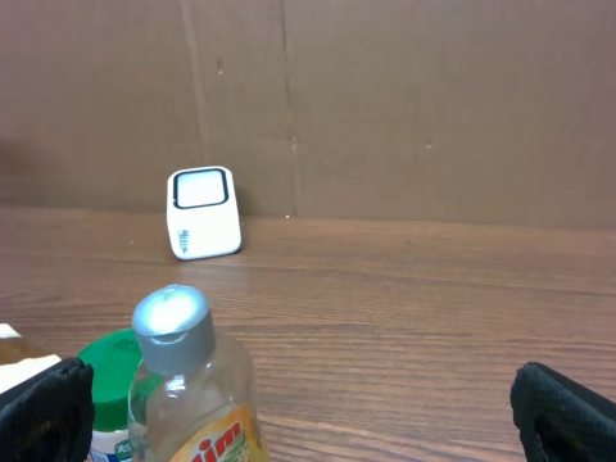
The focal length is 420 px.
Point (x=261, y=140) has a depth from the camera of 623 mm.
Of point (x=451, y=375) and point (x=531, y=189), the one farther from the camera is point (x=531, y=189).
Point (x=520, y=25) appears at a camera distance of 484 mm.
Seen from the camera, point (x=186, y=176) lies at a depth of 588 mm.
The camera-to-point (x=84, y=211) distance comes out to 742 mm.
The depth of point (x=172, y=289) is 178 mm.
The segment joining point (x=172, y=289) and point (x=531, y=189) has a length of 534 mm.
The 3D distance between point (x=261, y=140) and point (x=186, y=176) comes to 122 mm.
